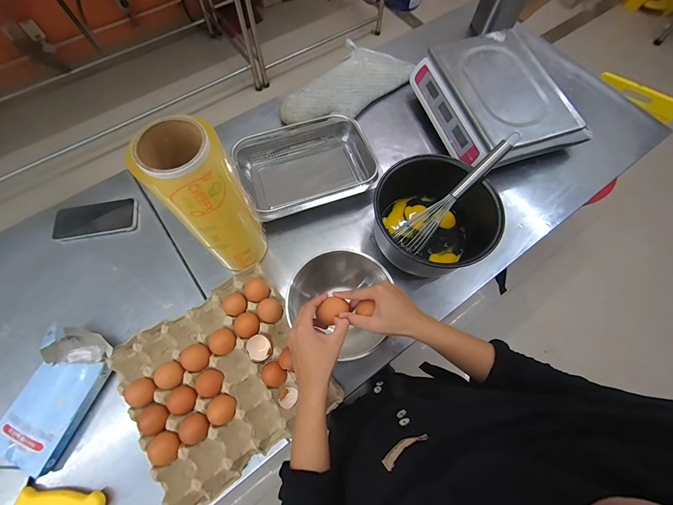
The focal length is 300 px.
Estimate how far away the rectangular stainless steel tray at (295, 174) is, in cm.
70.2
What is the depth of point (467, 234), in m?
0.545
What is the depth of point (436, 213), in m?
0.581
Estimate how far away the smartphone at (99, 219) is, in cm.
66.3
